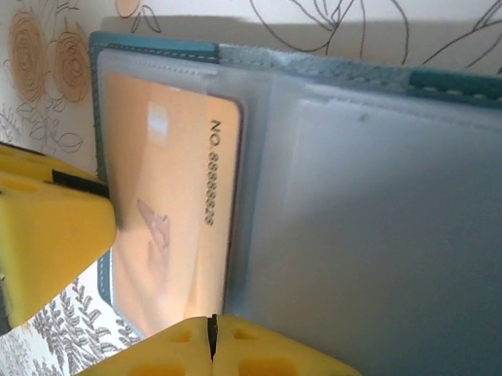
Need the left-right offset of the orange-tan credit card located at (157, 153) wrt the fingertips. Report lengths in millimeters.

left by 14 mm

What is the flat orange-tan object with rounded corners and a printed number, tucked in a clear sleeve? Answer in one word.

Card

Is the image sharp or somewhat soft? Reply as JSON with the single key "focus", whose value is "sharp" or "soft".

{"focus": "soft"}

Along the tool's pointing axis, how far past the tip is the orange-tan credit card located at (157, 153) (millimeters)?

approximately 23 mm

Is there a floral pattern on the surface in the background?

Yes, there is.

